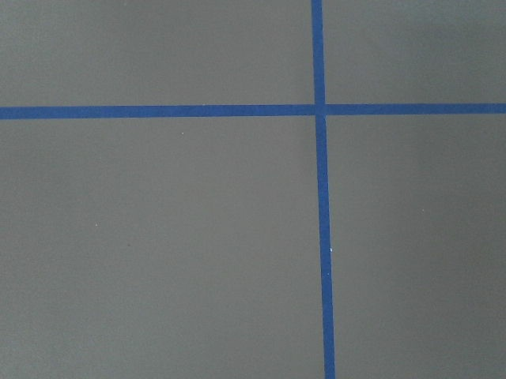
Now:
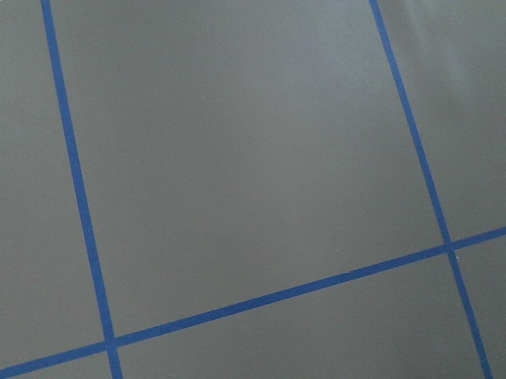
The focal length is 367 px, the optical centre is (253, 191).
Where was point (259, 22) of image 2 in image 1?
out of view
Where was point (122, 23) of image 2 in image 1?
out of view
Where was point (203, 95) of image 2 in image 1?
out of view
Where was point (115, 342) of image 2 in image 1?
[321, 111]
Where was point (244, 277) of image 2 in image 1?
[466, 79]
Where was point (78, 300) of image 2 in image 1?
[291, 54]
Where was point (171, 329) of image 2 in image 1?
[381, 114]
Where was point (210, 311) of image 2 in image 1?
[424, 105]
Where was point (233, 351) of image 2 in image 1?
[439, 155]
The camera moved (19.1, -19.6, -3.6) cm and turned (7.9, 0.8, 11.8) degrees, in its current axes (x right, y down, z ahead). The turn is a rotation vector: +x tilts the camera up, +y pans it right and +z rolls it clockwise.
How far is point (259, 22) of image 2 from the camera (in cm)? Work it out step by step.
Match in image 1: out of view, so can't triangulate
Depth by eye ≈ 45.4 cm
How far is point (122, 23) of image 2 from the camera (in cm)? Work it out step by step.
Match in image 1: out of view, so can't triangulate
Depth by eye ≈ 42.9 cm
